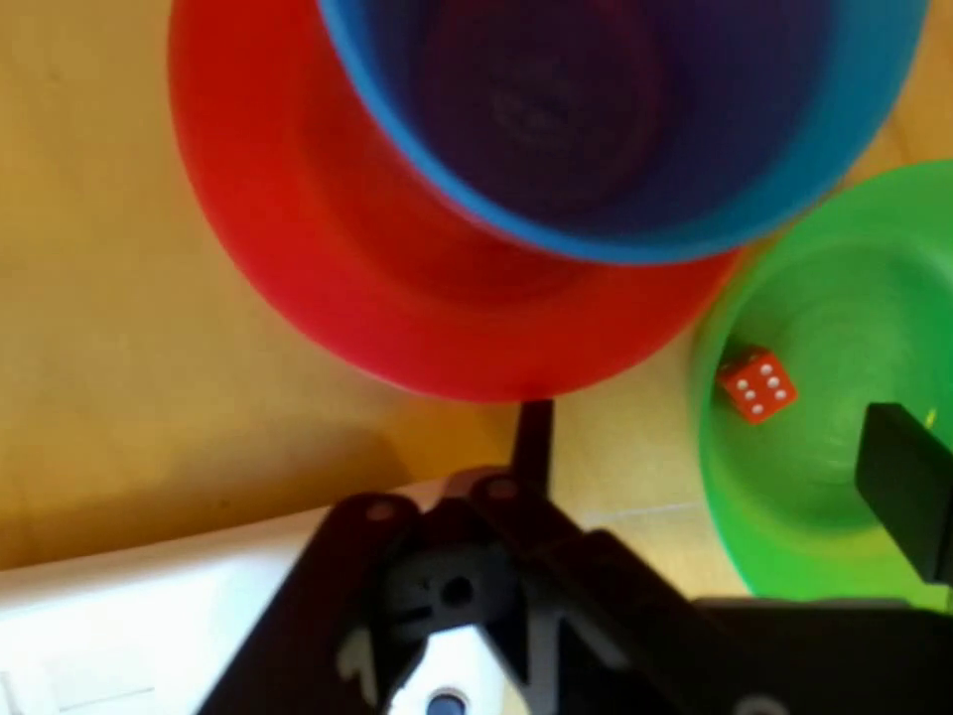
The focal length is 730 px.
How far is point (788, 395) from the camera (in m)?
0.191
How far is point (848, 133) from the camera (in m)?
0.099
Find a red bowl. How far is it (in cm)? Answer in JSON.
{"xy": [409, 329], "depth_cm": 17.1}
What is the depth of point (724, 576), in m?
0.214
